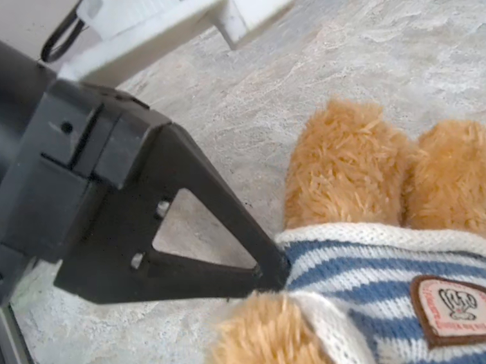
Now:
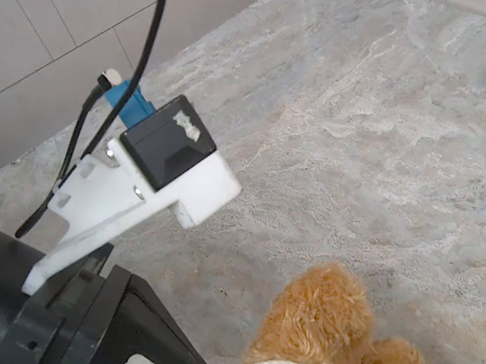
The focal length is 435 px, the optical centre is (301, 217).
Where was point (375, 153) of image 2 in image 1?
[426, 48]
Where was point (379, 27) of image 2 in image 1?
out of view
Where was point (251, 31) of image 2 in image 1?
out of view
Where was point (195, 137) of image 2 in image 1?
moved
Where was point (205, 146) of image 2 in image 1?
moved
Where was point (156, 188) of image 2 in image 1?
moved
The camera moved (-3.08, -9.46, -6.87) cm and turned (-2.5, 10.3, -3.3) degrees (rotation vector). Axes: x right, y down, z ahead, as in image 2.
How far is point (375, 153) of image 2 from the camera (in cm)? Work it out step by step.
Same point in image 1: (426, 48)
Lens distortion: small, but non-square pixels can throw off triangulation
Depth by eye: about 48.6 cm
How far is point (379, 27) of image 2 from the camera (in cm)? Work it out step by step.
Same point in image 1: out of view, so can't triangulate
Depth by eye: about 63.1 cm
